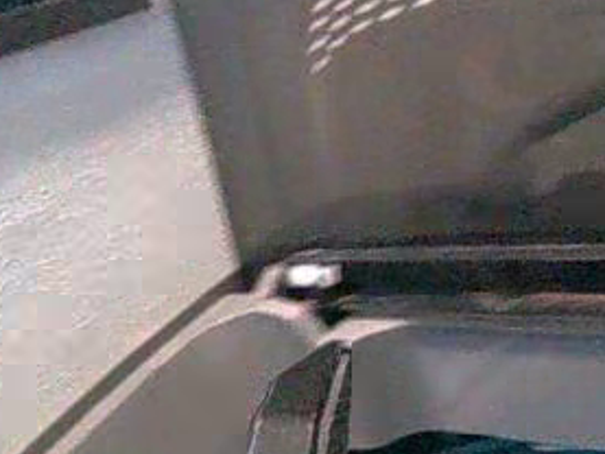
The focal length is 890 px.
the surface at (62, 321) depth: 24.7 inches
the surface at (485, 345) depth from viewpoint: 16.2 inches
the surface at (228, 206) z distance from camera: 19.6 inches
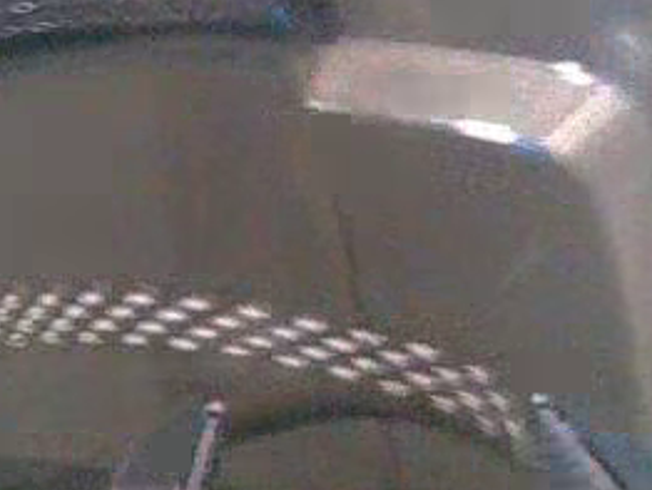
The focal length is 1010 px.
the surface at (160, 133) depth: 13.3 inches
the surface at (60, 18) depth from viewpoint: 13.5 inches
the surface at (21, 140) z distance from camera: 14.5 inches
